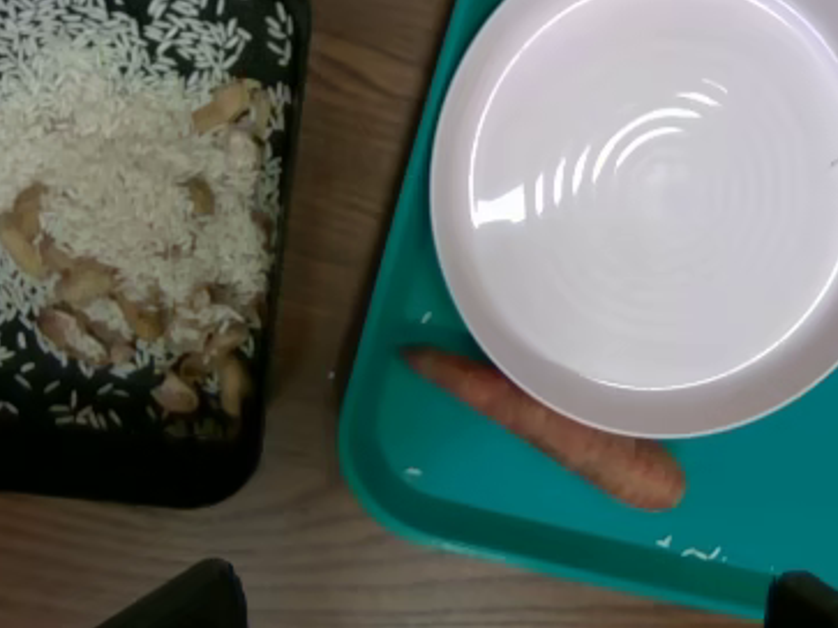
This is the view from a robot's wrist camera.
Question: Which side of the image has the carrot in it, right or left? Return JSON.
Answer: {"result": "right"}

Question: Would a person facing the camera need to reach to their left to get the carrot? Return JSON.
Answer: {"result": "yes"}

Question: Which way should the round pale pinkish-white plate at (677,169) be pushed to move it toward the middle of the photo, left or right? Return JSON.
Answer: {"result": "left"}

Question: If you faced the camera, which of your ears, left or right, would be farther from the round pale pinkish-white plate at (677,169)? Return JSON.
Answer: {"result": "right"}

